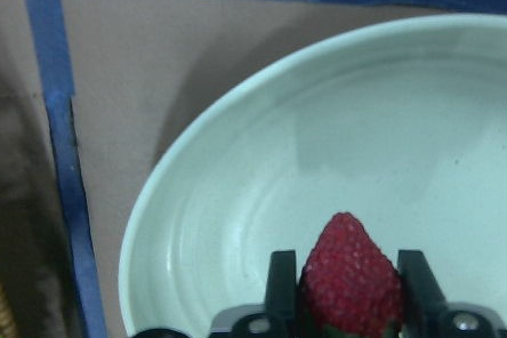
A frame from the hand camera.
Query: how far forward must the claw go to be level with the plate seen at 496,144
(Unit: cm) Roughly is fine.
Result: In the gripper's forward direction, the gap from the tips to the plate seen at 496,144 measures 2 centimetres.
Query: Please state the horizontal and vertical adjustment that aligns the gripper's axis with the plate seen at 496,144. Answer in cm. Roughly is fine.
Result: The in-plane displacement from the gripper axis to the plate seen at 496,144 amounts to 5 centimetres right and 4 centimetres up.
